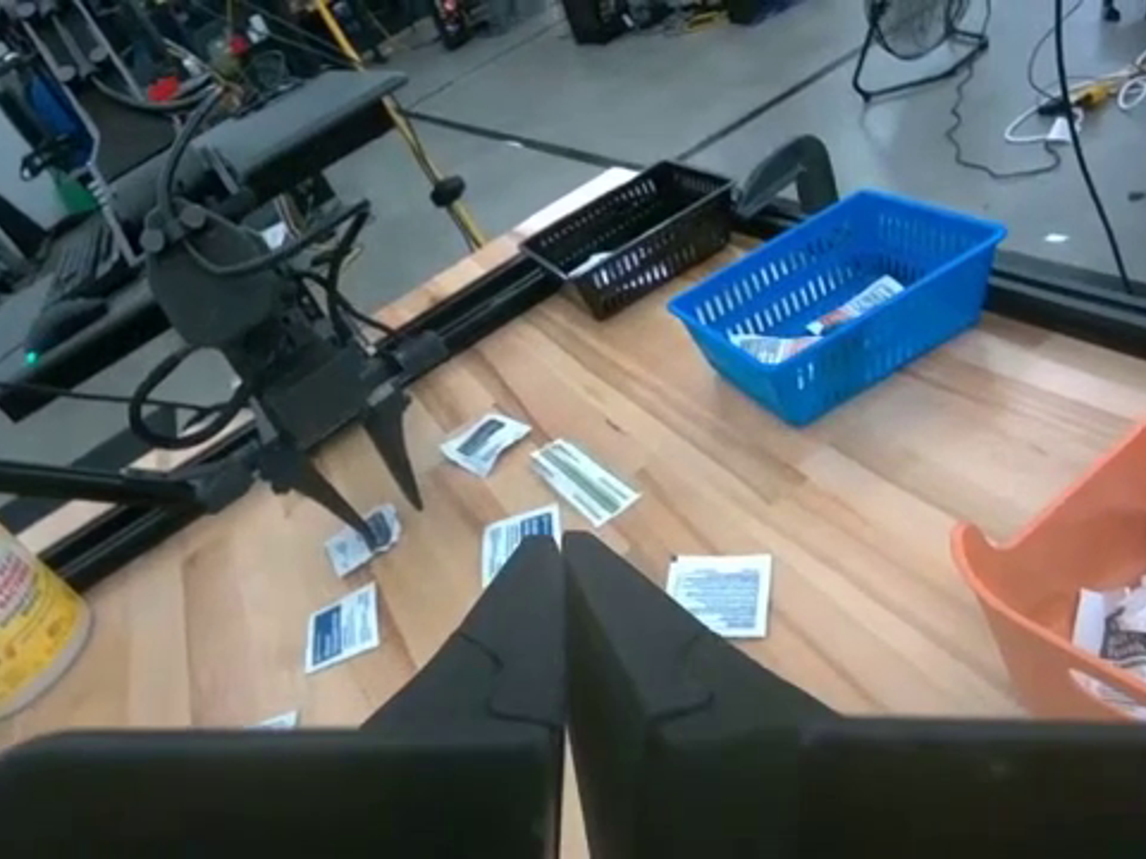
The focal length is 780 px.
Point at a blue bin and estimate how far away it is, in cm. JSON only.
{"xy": [882, 235], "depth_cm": 48.6}
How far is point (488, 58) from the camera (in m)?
5.544
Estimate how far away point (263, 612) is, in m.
0.519
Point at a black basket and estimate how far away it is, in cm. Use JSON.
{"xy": [660, 239], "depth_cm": 59.5}
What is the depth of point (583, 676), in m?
0.082
